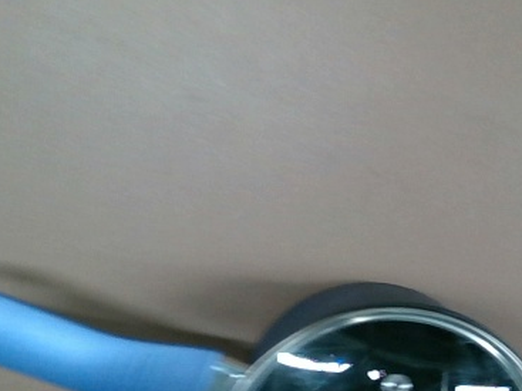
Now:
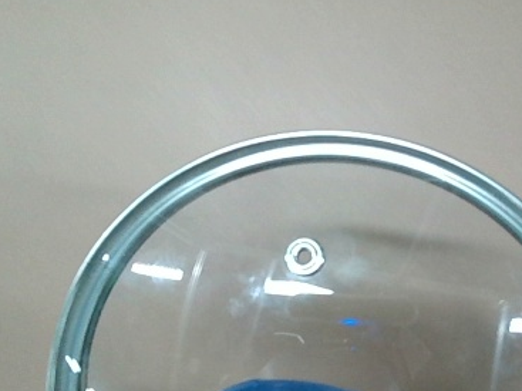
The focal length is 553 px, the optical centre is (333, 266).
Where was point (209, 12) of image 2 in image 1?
out of view
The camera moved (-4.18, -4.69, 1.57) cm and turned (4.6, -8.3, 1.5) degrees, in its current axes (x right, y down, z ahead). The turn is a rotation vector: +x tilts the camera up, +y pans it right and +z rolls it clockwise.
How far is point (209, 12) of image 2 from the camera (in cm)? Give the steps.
Match in image 1: out of view, so can't triangulate
Depth by eye ≈ 30.3 cm
